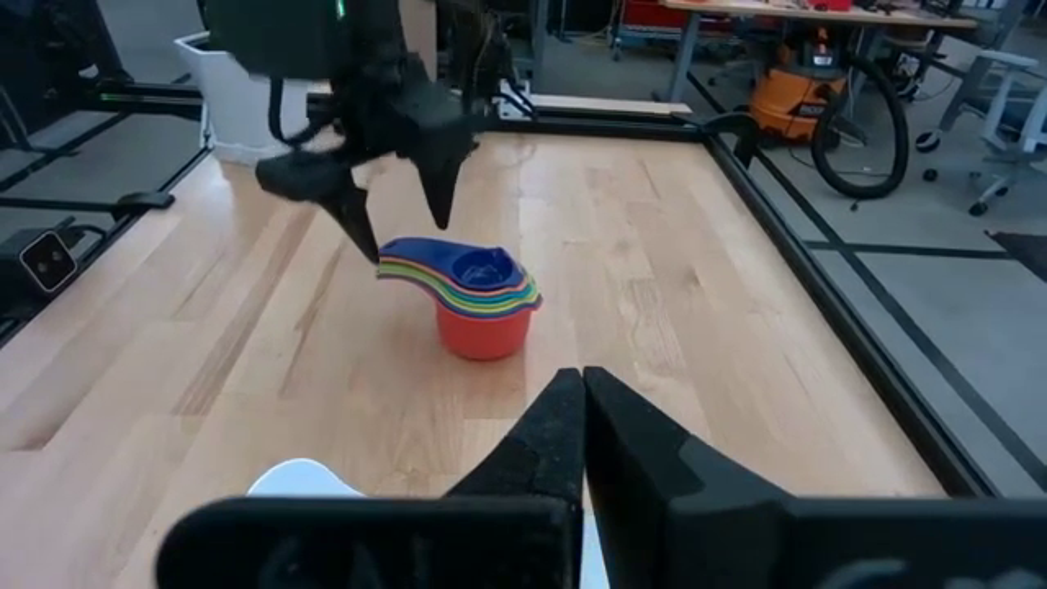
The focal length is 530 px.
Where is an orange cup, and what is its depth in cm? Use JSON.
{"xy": [478, 337], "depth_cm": 41.8}
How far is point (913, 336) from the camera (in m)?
1.89
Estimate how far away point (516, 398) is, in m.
0.41
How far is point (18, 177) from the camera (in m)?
2.26
